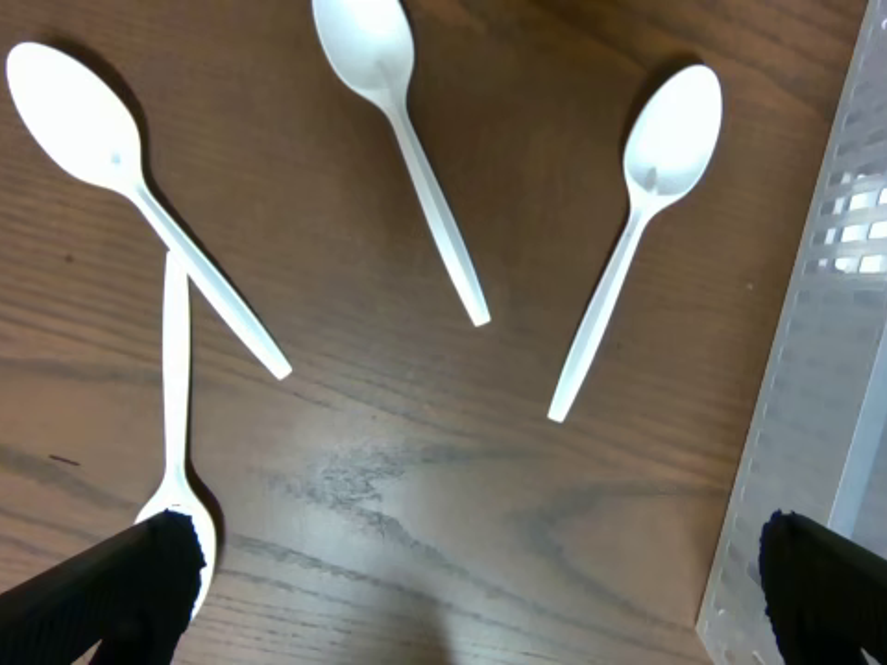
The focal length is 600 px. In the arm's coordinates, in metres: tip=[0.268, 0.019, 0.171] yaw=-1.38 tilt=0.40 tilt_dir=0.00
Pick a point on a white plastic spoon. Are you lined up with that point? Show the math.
White plastic spoon: pixel (72, 111)
Going straight down, the gripper lands at: (441, 380)
Error right in the image ≈ -0.154 m
Error up in the image ≈ 0.114 m
Image right, in the arm's axes = (cos(yaw), sin(yaw)) = (cos(-1.38), sin(-1.38)) = (0.190, -0.982)
Image up, in the arm's axes = (-sin(yaw), cos(yaw)) = (0.982, 0.190)
Move = error right * image right + error up * image up = -0.154 * (0.190, -0.982) + 0.114 * (0.982, 0.190) = (0.083, 0.173) m
Target = tip + move = (0.268, 0.019) + (0.083, 0.173) = (0.351, 0.192) m
Length of the move = sqrt(0.083^2 + 0.173^2) = 0.192 m
Lined up (within 0.02 m)? 0.192 >= 0.02, so no
